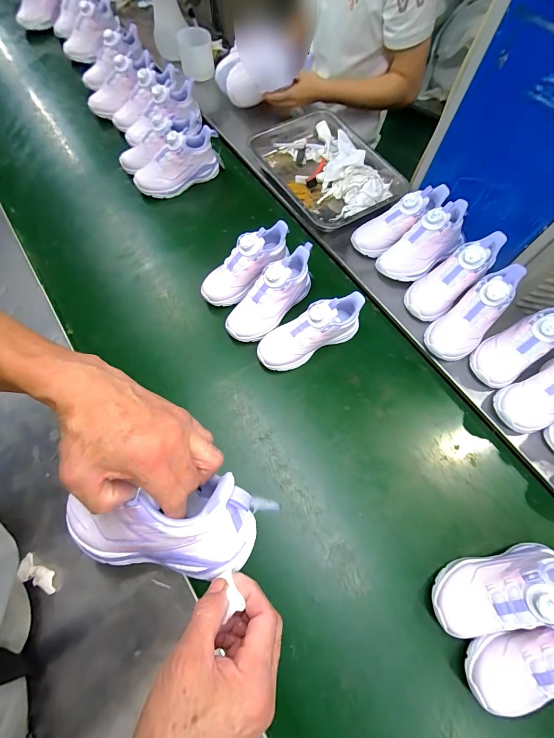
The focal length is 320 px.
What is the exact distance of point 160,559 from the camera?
0.943ft

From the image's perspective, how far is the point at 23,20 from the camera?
1.157 metres

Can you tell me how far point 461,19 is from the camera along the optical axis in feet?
4.696

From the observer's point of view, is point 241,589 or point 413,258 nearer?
point 241,589

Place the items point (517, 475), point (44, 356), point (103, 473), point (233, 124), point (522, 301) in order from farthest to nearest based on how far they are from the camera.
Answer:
1. point (233, 124)
2. point (522, 301)
3. point (517, 475)
4. point (44, 356)
5. point (103, 473)

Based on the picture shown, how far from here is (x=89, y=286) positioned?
724 millimetres

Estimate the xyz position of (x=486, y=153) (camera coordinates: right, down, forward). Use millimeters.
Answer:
(377, -388, 570)

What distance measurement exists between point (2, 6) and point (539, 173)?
2276 millimetres

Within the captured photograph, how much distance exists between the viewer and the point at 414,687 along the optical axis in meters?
0.451

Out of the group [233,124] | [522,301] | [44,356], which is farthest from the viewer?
[233,124]

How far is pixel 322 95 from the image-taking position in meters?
0.814

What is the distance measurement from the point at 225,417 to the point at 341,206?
22.60 inches

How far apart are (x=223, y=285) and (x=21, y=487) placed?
1.640 feet

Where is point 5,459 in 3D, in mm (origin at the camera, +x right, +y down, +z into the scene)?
(-459, 153, 536)

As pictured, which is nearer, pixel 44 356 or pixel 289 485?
pixel 44 356

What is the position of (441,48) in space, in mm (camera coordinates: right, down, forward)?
(807, -1573, 1555)

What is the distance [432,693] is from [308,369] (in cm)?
51.7

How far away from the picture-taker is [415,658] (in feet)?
1.524

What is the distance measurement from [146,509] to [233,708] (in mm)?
143

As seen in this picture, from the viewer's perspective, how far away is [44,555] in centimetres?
48.0

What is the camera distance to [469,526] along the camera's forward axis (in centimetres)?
54.5

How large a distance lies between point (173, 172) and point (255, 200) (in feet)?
0.697

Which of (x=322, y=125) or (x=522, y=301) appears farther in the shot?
(x=322, y=125)
